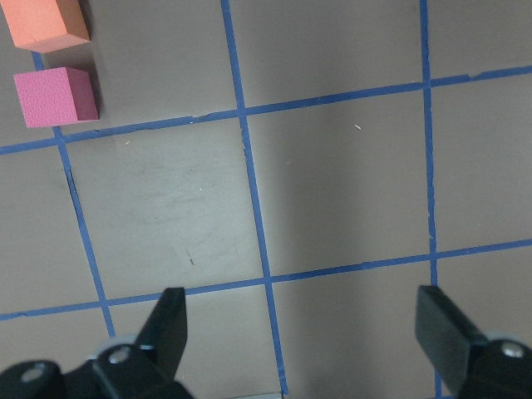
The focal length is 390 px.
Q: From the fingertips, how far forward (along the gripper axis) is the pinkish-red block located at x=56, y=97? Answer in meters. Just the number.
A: 0.296
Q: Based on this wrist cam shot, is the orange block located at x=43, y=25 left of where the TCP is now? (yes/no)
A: yes
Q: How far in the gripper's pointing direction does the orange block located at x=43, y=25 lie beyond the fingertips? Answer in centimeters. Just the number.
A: 29.4
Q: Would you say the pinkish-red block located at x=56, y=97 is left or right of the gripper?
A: left
